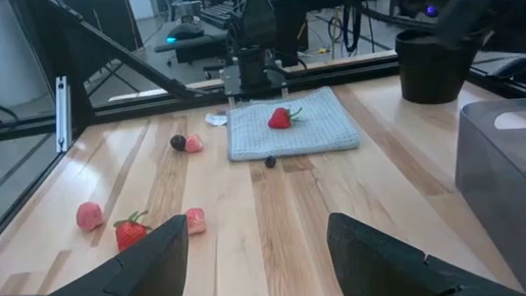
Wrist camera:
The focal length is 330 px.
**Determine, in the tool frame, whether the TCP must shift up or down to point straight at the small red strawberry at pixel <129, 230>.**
It's down in the gripper's frame.

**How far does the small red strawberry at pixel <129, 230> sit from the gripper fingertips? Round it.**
0.26 metres from the fingertips.

